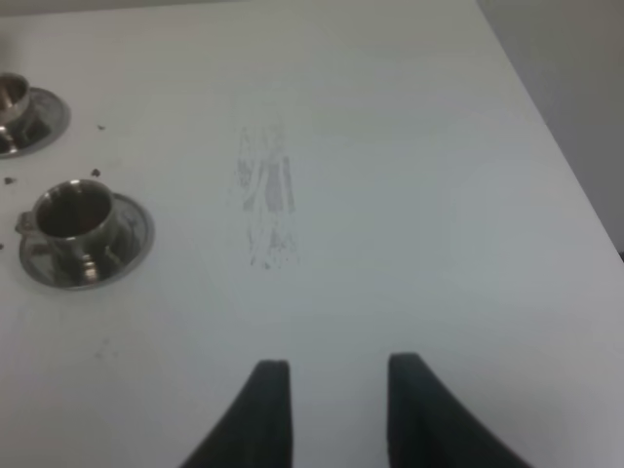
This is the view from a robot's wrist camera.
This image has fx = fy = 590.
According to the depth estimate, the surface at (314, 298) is 435 mm from the camera.
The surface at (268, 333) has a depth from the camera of 416 mm.
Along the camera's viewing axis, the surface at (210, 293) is 436 mm out.
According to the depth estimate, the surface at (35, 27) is 658 mm from the camera.
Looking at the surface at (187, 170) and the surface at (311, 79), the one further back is the surface at (311, 79).
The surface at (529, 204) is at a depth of 498 mm.
